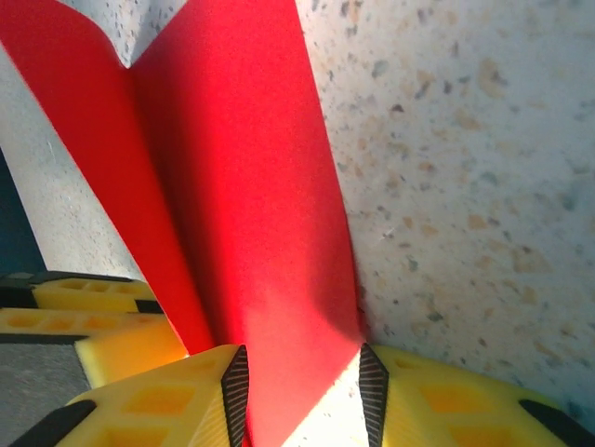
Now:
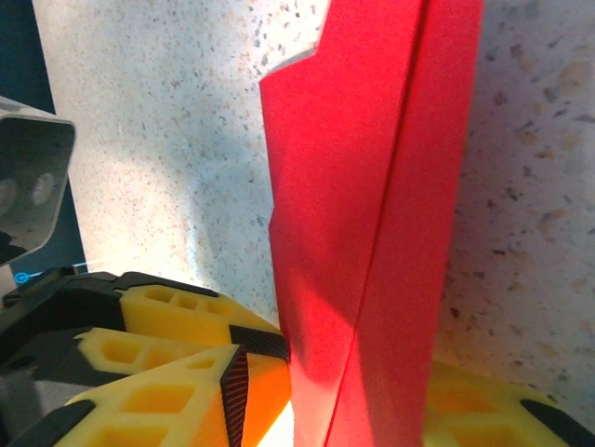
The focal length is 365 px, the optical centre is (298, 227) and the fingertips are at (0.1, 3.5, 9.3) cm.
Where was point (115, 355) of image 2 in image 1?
[21, 323]
